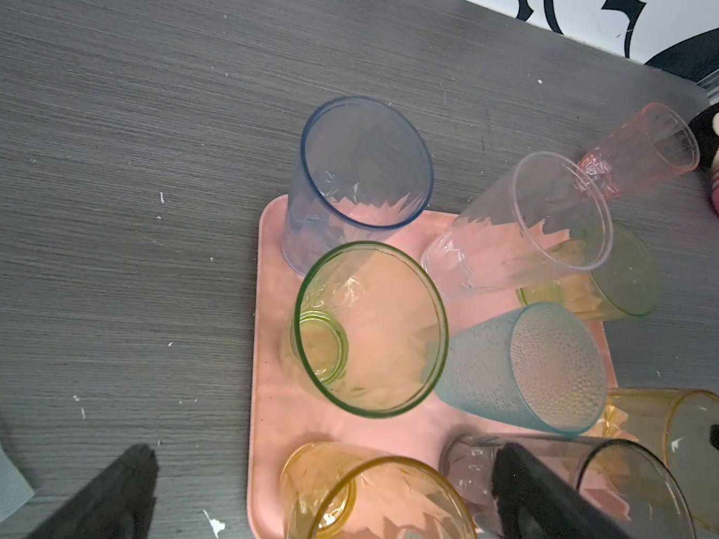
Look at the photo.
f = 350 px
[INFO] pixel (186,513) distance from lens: 24.1 cm
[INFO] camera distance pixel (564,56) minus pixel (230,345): 30.0 cm
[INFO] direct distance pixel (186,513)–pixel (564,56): 72.7 cm
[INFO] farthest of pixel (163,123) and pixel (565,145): Pixel (565,145)
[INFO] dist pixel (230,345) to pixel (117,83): 25.2 cm
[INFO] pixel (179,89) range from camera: 32.6 cm
